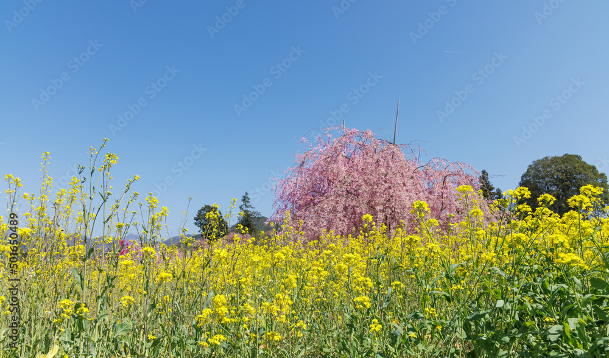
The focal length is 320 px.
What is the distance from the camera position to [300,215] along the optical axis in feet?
31.6

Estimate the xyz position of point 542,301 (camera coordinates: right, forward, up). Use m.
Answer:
(1.46, 1.94, -0.75)

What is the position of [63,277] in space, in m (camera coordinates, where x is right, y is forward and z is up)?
(-2.24, 2.95, -0.91)

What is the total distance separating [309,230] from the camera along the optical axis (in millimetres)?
9070

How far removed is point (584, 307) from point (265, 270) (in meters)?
3.63

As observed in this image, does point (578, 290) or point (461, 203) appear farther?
point (461, 203)

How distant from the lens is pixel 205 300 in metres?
2.77

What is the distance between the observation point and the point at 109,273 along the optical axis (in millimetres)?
2549

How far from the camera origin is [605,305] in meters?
1.88

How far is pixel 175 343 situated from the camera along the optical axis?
2314 millimetres

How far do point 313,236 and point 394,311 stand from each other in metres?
6.17

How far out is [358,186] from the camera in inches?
364

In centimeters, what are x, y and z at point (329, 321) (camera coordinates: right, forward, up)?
(23, 302, -135)

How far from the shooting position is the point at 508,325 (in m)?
1.81

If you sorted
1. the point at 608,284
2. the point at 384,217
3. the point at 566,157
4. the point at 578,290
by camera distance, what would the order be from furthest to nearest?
the point at 566,157
the point at 384,217
the point at 578,290
the point at 608,284

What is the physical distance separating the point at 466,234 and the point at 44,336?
377cm

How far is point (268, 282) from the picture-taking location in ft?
13.4

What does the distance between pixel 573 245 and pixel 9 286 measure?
5.06m

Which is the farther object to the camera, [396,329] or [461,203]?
[461,203]

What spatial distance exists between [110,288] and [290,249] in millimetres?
2085

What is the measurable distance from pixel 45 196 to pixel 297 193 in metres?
7.26

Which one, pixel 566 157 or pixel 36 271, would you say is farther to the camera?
pixel 566 157

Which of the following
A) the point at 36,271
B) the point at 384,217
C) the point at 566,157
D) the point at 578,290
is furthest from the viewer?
the point at 566,157
